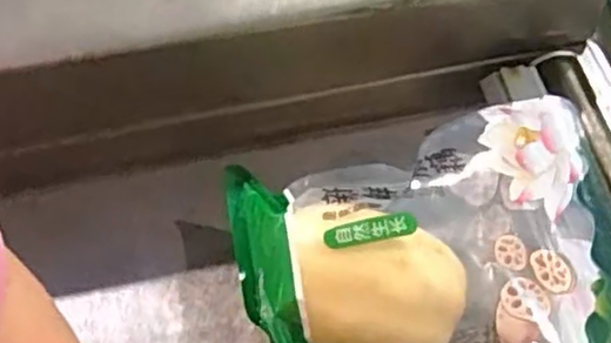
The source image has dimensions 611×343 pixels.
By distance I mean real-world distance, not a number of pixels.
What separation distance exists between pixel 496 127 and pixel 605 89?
95mm

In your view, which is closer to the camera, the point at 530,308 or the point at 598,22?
the point at 530,308

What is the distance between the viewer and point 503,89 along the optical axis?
0.559m

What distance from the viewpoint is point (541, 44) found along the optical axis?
1.899 feet

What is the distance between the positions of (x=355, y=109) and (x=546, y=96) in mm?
140

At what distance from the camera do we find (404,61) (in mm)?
576

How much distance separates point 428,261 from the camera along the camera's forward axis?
0.455 meters

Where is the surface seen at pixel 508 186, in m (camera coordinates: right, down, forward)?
(0.129, 0.009, 0.493)

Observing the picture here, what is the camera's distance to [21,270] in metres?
0.296

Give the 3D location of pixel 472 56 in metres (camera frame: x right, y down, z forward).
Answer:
(0.124, -0.084, 0.582)

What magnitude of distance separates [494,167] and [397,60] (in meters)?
0.121

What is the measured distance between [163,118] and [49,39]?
92mm

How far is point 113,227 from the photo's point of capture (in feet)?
1.878

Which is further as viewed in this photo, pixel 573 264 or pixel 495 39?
pixel 495 39

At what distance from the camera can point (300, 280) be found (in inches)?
17.58

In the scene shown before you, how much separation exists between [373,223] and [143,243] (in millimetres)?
192

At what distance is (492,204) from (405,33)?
15.0 centimetres

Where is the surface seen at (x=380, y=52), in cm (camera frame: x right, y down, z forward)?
(5.4, -8.6, 57.4)

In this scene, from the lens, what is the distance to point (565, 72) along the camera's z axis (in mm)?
568

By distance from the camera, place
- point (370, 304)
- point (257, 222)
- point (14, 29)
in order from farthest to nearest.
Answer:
1. point (14, 29)
2. point (257, 222)
3. point (370, 304)

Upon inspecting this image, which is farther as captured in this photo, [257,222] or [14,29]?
[14,29]

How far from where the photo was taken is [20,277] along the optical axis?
0.294 metres

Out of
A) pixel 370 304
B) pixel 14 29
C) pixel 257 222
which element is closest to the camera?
pixel 370 304
